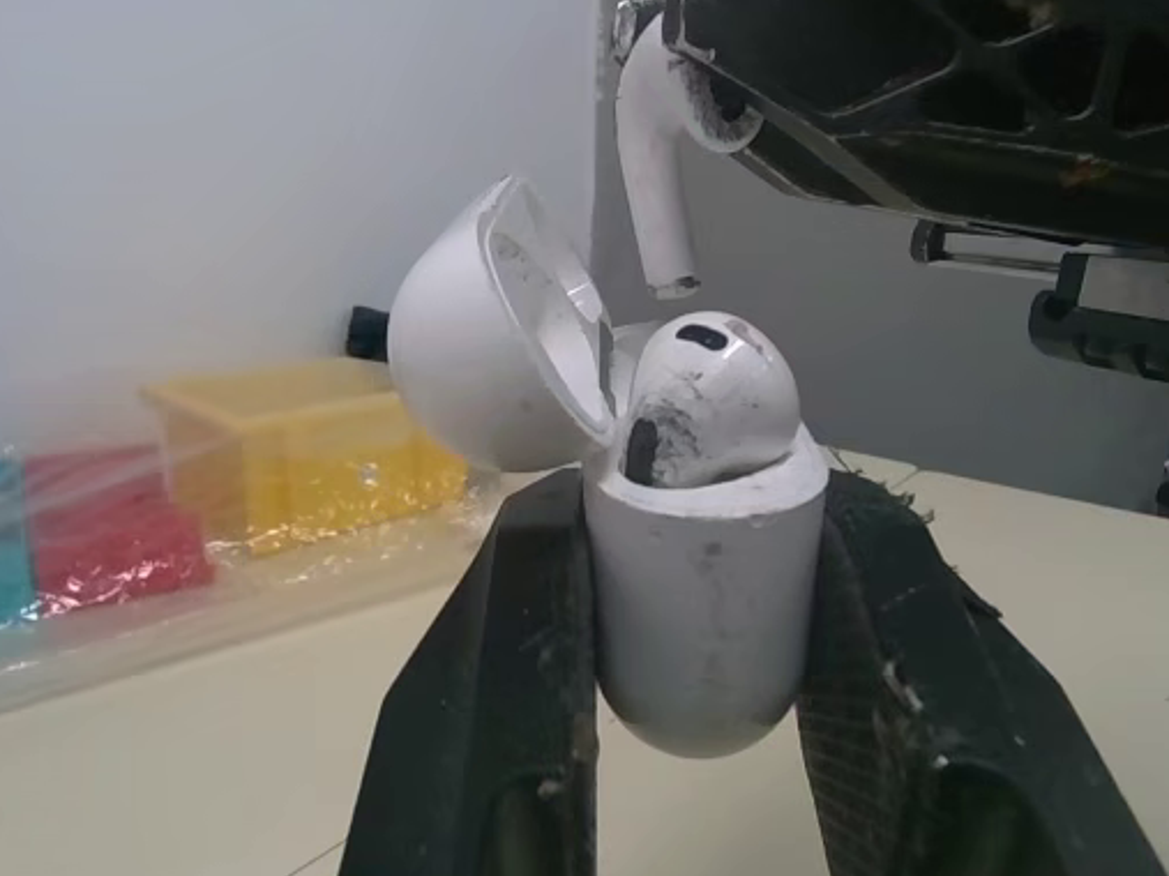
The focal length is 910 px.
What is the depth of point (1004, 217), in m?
0.082
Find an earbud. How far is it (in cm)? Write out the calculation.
Position in the image: (715, 404)
Edges: (710, 312), (710, 485)
Span in pixels = 485 - 312 = 173 px
Physical span ≈ 1.4 cm
Depth = focal length × physical span / span in pixels = 910 × 1.4 / 173 = 7.4 cm
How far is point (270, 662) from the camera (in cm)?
37.6
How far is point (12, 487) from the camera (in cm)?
44.9
